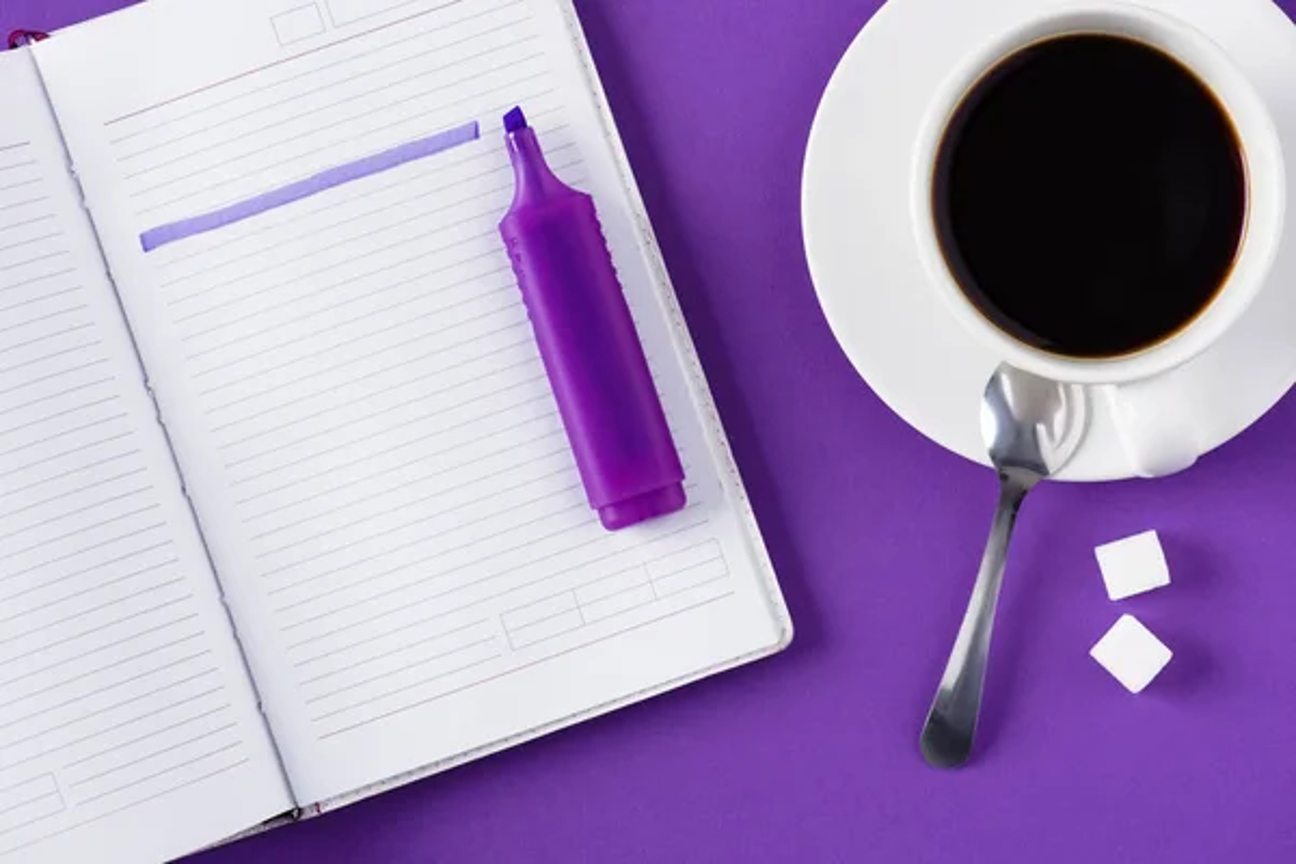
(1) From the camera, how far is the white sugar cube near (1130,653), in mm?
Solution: Roughly 637 mm.
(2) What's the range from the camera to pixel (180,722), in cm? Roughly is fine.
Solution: 63 cm or so.
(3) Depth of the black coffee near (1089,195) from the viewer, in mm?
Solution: The black coffee near (1089,195) sits about 572 mm away.
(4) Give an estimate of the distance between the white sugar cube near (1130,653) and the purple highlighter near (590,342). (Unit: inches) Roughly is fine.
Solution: Around 7 in.
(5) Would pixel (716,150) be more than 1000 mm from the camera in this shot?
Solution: no
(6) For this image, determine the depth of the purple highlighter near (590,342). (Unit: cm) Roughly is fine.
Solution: The camera is 62 cm from the purple highlighter near (590,342).
